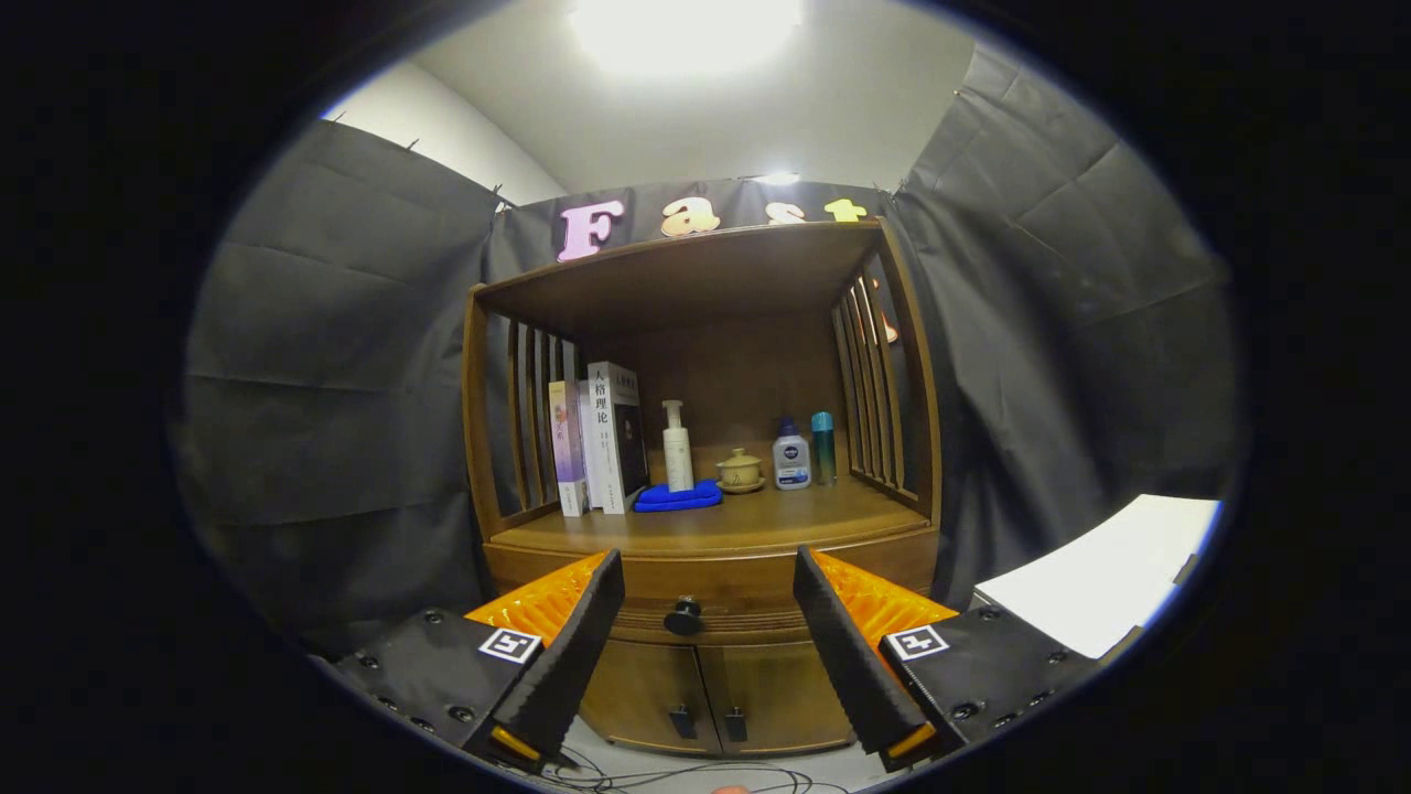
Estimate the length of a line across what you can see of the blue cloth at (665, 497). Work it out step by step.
True size ≈ 13.3 cm
Edges: (636, 500), (721, 492)
Size in the image = √((721 − 636)² + (500 − 492)²) = 85 px
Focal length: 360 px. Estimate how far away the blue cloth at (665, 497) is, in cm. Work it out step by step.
Depth = focal length × true size / size in the image = 360 × 13.3 / 85 = 56.3 cm
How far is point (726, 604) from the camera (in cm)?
33.3
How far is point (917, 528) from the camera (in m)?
0.319
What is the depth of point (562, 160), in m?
2.035
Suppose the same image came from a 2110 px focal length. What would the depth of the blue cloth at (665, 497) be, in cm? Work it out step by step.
Depth = focal length × true size / size in the image = 2110 × 13.3 / 85 = 330.2 cm
